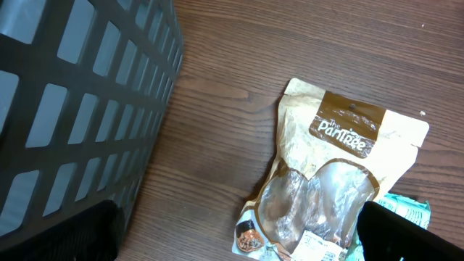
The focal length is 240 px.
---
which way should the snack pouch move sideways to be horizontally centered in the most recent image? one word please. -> Left.
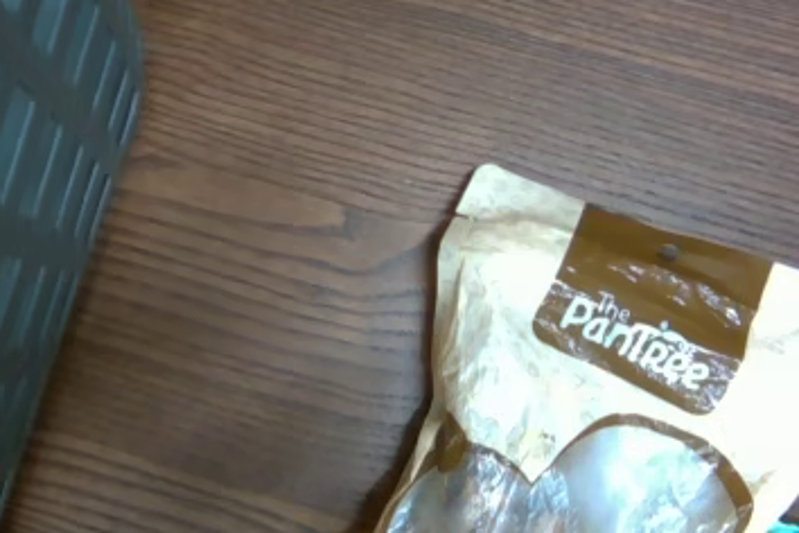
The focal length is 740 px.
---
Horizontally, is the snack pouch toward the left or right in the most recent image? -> Right.
